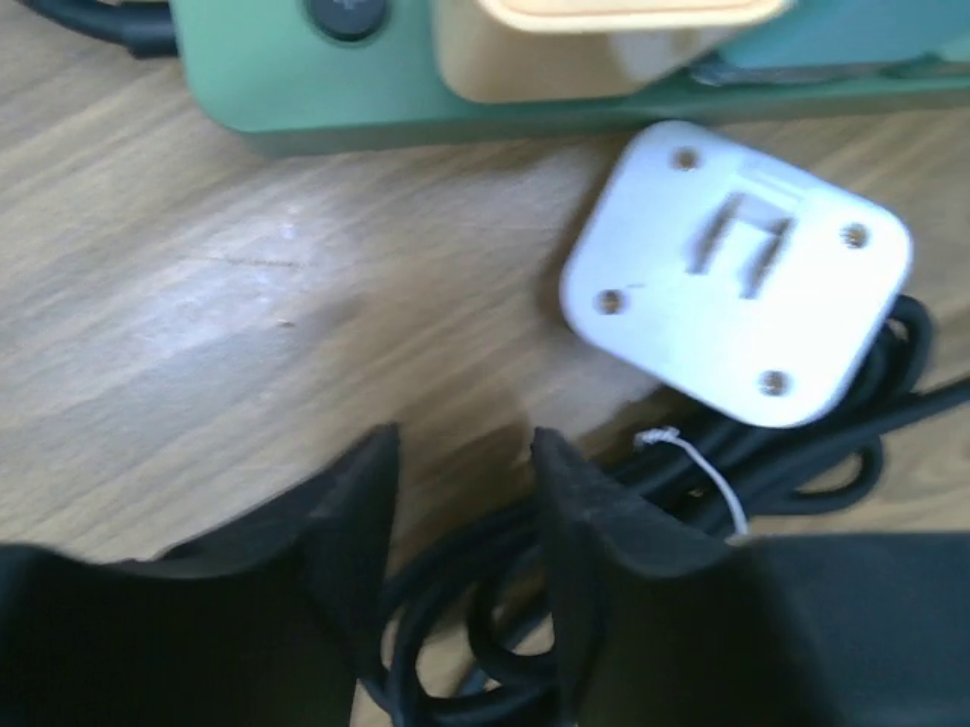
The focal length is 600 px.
Panning which way, right or left, would bring the green plastic power strip seen at (297,91) through the centre of the view before it exits?
left
Which object has less sideways clearance from the picture's right border, the white square plug adapter seen at (743,279) or the green plastic power strip seen at (297,91)?
the white square plug adapter
Scanning this photo from bottom to top, which of the white square plug adapter seen at (743,279) or the green plastic power strip seen at (297,91) do you reach last?
the green plastic power strip
